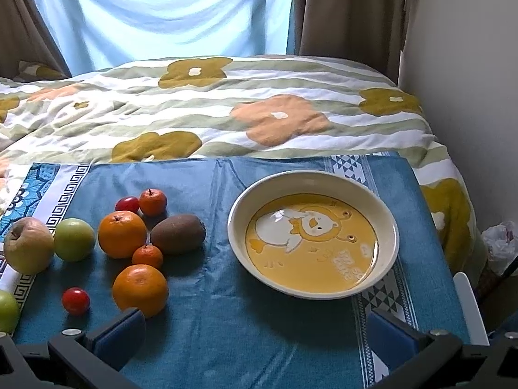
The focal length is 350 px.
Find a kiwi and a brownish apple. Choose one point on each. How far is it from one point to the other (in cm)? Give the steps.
Kiwi: at (178, 233), depth ≈ 39.6 cm
Brownish apple: at (29, 245), depth ≈ 35.5 cm
Gap across the image ≈ 18.4 cm
Depth gap = 39.6 − 35.5 = 4.1 cm
Total distance = √(gap across the image² + depth gap²) = √(18.4² + 4.1²) = 18.9 cm
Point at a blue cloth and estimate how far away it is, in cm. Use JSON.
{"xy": [249, 362], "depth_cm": 31.8}
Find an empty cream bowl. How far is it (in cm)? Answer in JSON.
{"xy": [244, 214], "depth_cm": 43.0}
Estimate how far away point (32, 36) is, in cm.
130.6
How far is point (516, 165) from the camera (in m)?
0.743
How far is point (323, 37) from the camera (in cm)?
138.9
